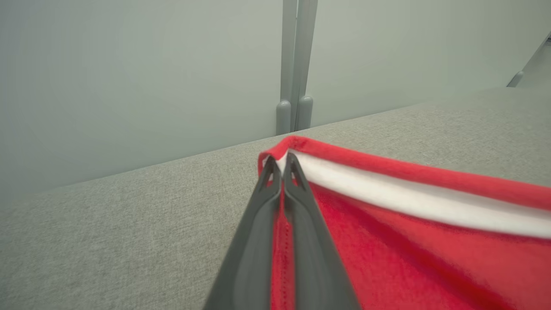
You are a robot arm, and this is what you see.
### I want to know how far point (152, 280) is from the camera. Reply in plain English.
Estimated at 131 millimetres.

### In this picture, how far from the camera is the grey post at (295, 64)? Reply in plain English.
Somewhere near 489 millimetres.

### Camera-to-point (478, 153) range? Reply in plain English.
Point (478, 153) sits about 232 millimetres away.

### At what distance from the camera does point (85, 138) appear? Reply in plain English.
I'd say 420 millimetres.

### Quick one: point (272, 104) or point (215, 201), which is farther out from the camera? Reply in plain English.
Point (272, 104) is the farther one.

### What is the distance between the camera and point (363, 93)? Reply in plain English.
618 millimetres from the camera.

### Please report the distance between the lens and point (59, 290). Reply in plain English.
124 millimetres from the camera.

